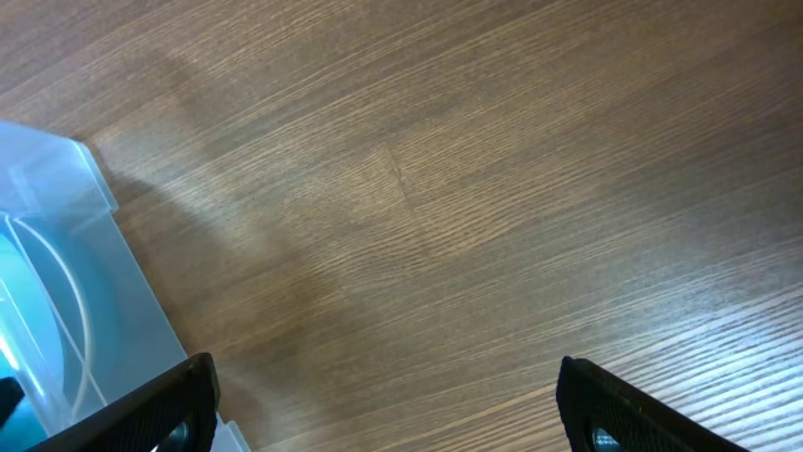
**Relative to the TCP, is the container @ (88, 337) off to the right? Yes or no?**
No

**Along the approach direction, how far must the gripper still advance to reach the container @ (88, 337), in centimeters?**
14.0

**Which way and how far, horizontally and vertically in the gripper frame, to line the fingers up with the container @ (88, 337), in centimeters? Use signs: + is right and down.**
-20.7, 10.9

